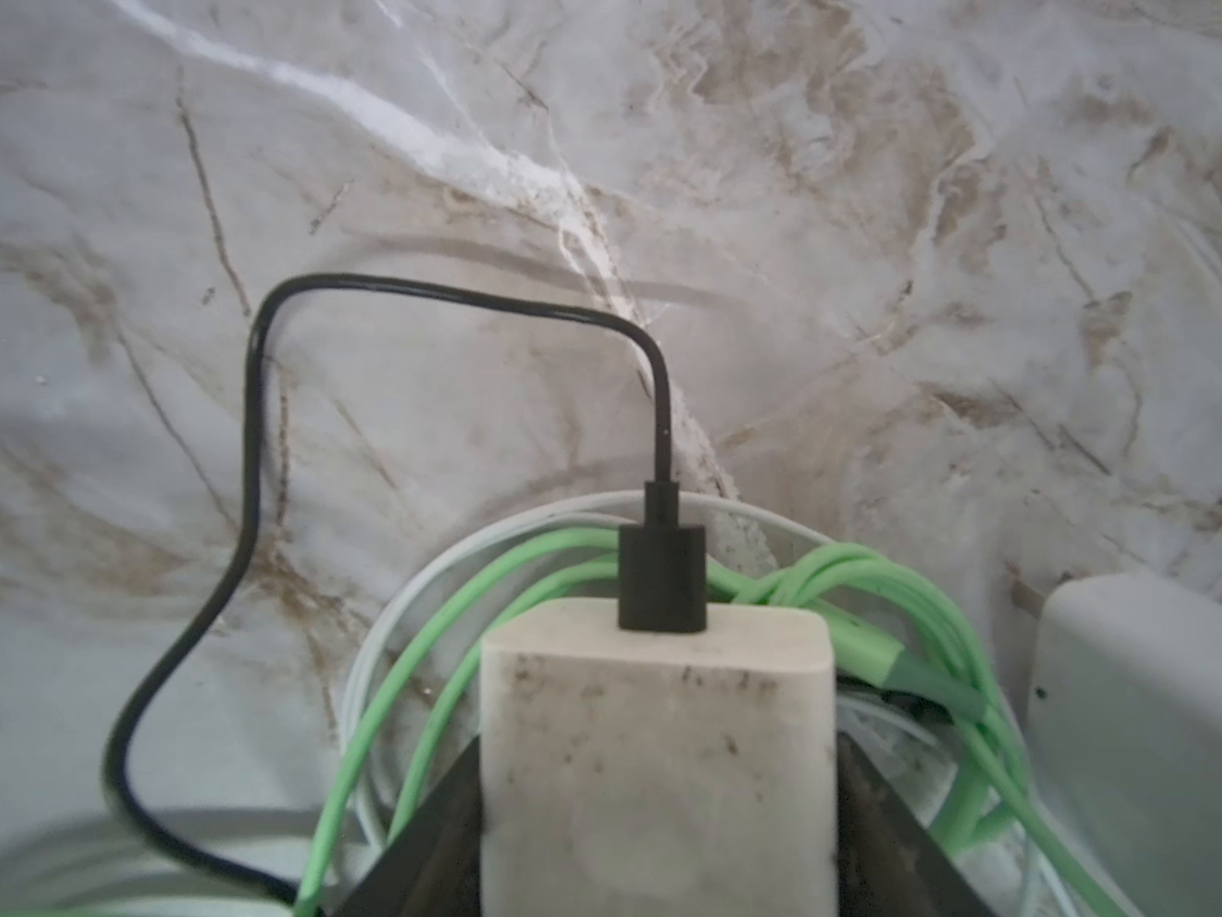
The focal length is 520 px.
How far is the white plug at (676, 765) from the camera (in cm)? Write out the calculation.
Real span ≈ 5.0 cm
Opposite edges: (481, 765), (835, 765)
Span in pixels = 835 - 481 = 354 px
Distance from the camera = focal length × real span / span in pixels = 520 × 5.0 / 354 = 7.3 cm
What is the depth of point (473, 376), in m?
0.12
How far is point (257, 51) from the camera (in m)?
0.12
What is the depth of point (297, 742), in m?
0.11
